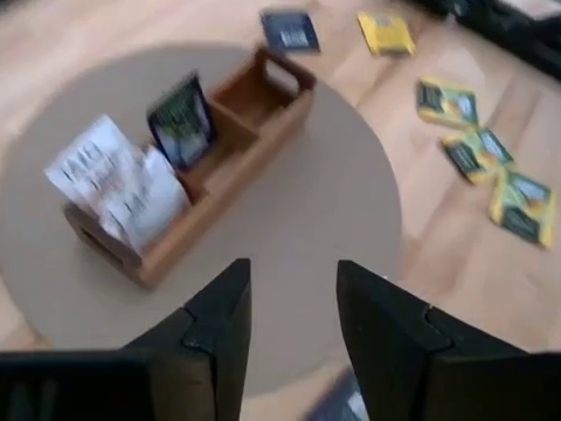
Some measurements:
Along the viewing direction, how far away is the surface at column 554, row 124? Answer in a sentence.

The scene depth at the surface at column 554, row 124 is 503 mm.

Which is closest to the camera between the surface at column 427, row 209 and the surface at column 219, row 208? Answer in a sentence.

Of the surface at column 219, row 208 and the surface at column 427, row 209, the one nearer the lens is the surface at column 219, row 208.

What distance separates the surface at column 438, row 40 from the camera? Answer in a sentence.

The depth of the surface at column 438, row 40 is 534 mm.

